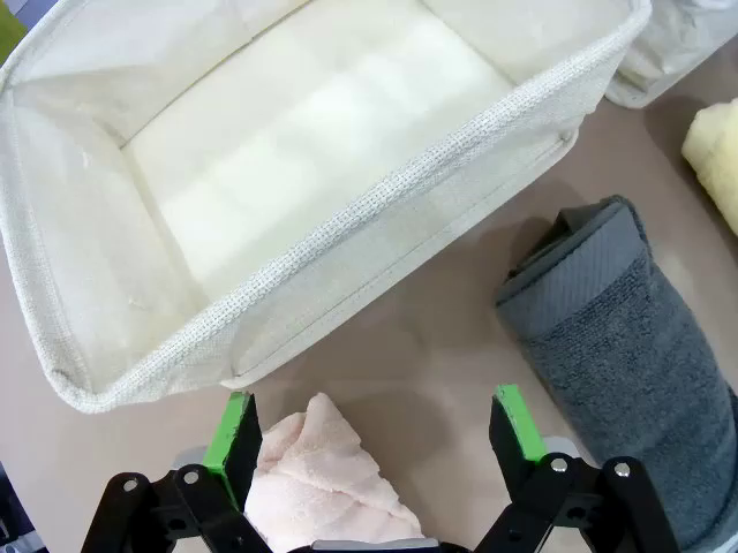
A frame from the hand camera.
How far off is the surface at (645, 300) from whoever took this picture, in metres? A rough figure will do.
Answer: 0.15 metres
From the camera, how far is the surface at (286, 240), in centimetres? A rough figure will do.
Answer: 25 centimetres
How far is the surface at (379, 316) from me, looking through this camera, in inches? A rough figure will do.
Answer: 10 inches
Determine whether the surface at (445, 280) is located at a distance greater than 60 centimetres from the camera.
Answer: nope
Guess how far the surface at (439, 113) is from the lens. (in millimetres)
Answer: 245 millimetres
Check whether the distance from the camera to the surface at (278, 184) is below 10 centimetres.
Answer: nope
